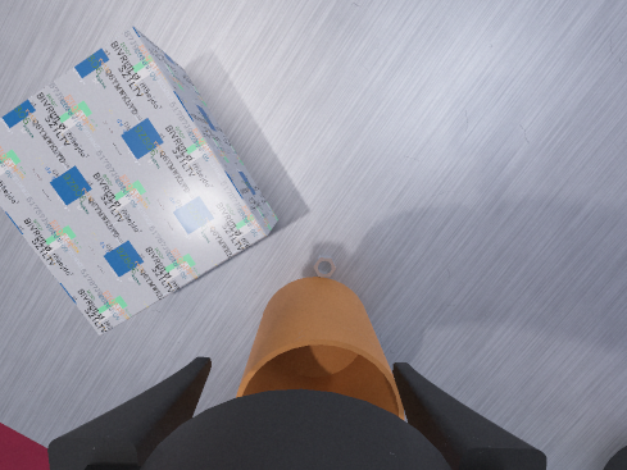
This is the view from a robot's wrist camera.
[request] What is the depth value of the box located at [123, 181]?
[reply] ~0.197 m.
[request] Which of pixel [600, 375] and pixel [221, 213] is at the greater distance from the camera?
[reply] Pixel [600, 375].
[request] hey which is further back, the mug located at [319, 366] or pixel [316, 45]
[reply] The mug located at [319, 366].
[request] Estimate the real-world distance between the mug located at [319, 366] and pixel [112, 110].
[reply] ~0.241 m.
[request] Kindly provide the distance between the nut located at [325, 273] and the box located at [123, 181].
[reply] ~0.157 m.
[request] What depth would a depth sensor at the camera report for the nut located at [325, 273]?
[reply] ~0.281 m.
[request] Which one is closer up, pixel [453, 144] or pixel [112, 110]?
[reply] Pixel [112, 110].
[request] Let me know the depth of pixel [467, 333].
[reply] ~0.298 m.
